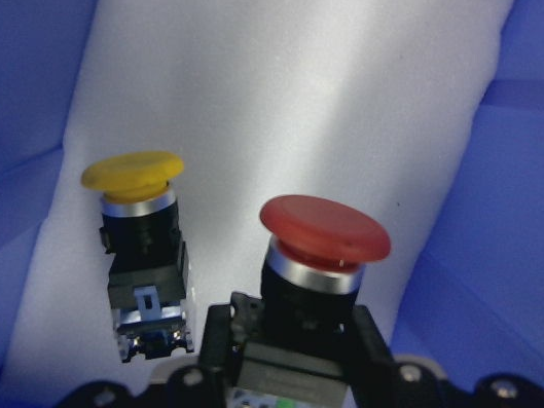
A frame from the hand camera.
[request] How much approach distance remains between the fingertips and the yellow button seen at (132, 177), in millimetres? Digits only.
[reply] 27
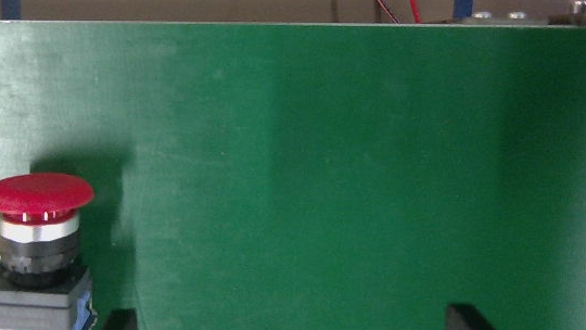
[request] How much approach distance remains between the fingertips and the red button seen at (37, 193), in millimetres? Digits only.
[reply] 29
